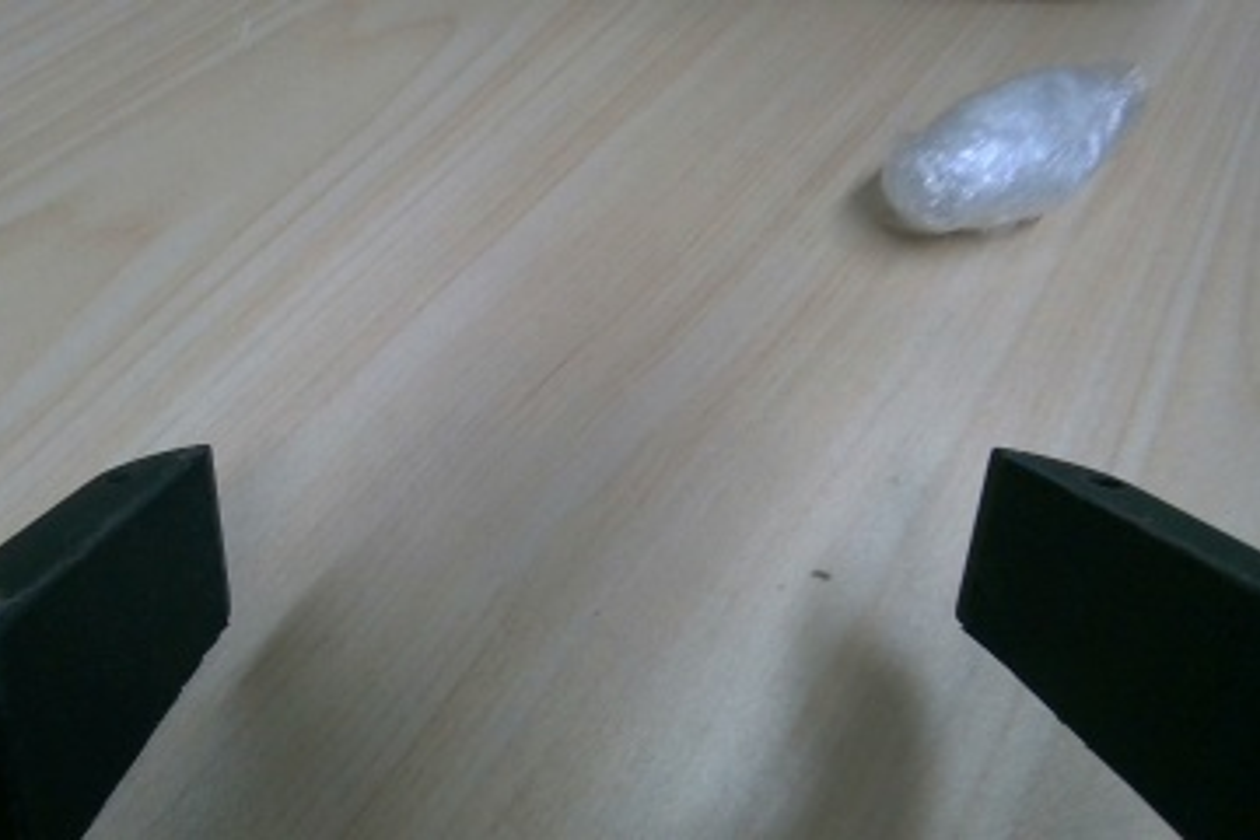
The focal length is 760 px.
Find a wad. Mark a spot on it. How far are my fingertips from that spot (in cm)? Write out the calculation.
Where the fingertips would meet: at (590, 471), depth ≈ 11.4 cm
Wad: at (1009, 148), depth ≈ 12.9 cm
Forward = object depth - fingertip depth = 12.9 - 11.4 = 1.5 cm
Right of the fingertips ≈ 7.3 cm
Down from the fingertips ≈ -5.4 cm
Distance = sqrt(forward^2 + right^2 + down^2) = sqrt(1.5^2 + 7.3^2 + (-5.4)^2) = 9.2 cm
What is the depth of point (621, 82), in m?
0.159
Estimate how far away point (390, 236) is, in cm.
13.9
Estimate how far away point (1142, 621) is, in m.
0.066
